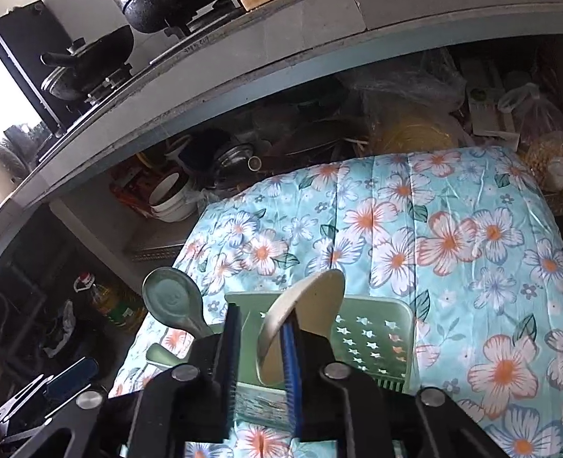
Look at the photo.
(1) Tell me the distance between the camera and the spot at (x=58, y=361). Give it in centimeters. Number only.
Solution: 93.7
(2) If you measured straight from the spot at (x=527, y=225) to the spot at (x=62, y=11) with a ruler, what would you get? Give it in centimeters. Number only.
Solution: 153.4
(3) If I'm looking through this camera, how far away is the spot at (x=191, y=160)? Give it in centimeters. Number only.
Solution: 103.9
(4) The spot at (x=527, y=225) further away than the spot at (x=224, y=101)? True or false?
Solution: False.
